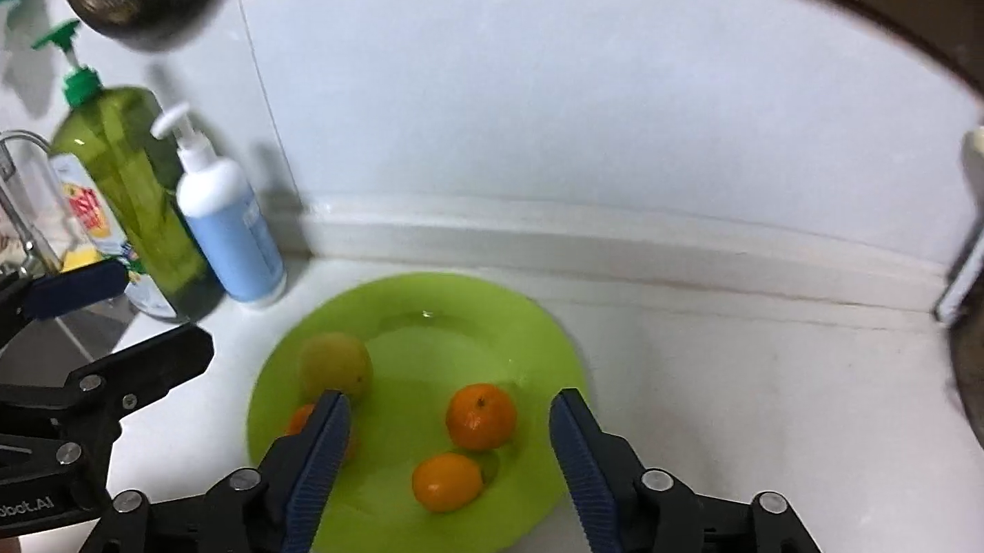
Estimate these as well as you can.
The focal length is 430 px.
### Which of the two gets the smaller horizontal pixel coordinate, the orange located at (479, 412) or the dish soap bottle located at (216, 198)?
The dish soap bottle

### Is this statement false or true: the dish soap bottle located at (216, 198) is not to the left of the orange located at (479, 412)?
False

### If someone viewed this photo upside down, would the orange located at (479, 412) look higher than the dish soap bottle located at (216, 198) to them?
Yes

